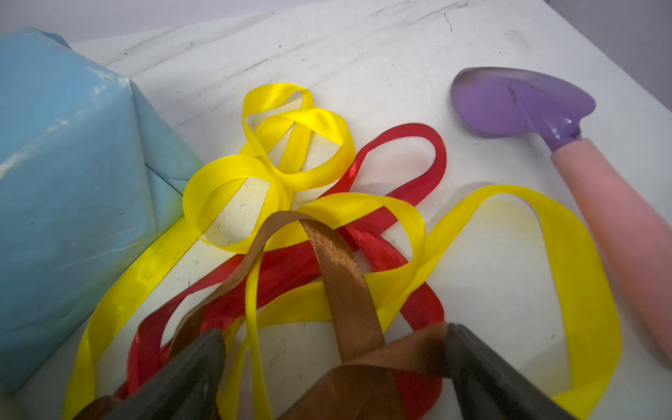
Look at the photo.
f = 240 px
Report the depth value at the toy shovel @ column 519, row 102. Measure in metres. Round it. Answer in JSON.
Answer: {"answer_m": 0.15}
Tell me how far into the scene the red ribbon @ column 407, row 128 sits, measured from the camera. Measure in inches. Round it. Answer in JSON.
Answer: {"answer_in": 6}
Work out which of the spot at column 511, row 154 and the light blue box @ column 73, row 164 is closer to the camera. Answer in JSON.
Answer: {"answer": "light blue box @ column 73, row 164"}
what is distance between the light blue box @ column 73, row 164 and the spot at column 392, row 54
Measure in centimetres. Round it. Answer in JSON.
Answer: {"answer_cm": 25}
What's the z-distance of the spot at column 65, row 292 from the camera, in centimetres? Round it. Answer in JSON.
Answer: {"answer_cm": 12}
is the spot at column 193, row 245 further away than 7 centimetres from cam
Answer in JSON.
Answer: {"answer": true}
